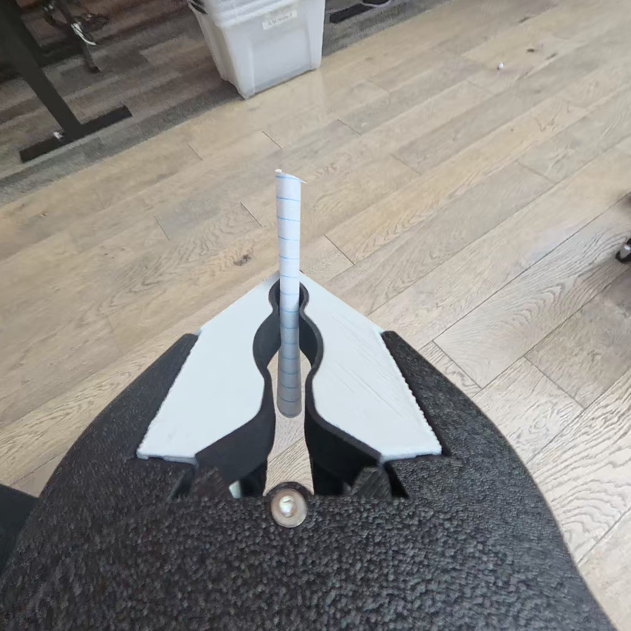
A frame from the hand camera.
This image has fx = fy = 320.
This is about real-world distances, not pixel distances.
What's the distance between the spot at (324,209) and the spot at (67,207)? They're about 1066 millimeters apart.
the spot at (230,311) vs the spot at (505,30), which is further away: The spot at (505,30) is more distant.
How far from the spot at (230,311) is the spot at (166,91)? Approximately 2103 millimeters.
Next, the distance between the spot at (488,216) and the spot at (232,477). About 1243 millimeters, straight-line.
